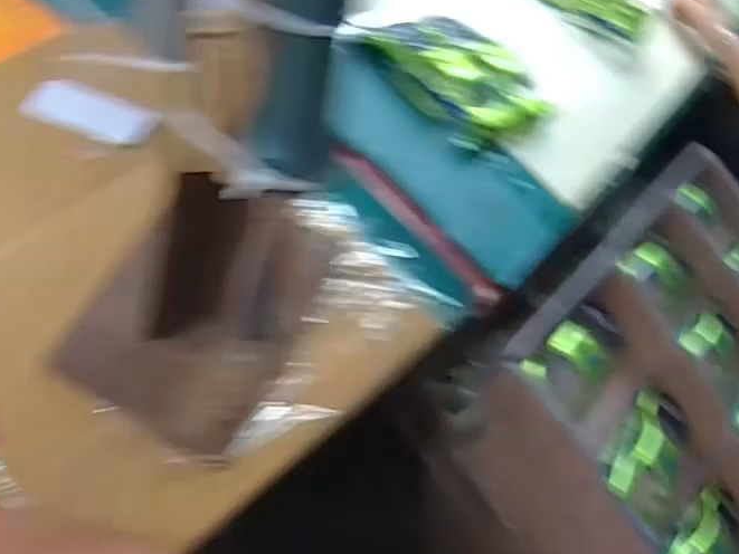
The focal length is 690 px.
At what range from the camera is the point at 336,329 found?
37.7 cm

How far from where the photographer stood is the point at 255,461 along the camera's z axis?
32.0 centimetres

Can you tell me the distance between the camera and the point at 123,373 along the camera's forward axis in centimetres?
30.7

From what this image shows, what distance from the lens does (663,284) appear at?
0.529m

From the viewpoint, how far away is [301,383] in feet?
1.153

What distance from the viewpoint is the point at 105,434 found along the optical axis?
29.5 centimetres

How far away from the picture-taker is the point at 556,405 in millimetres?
418

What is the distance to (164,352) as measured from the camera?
1.033 ft
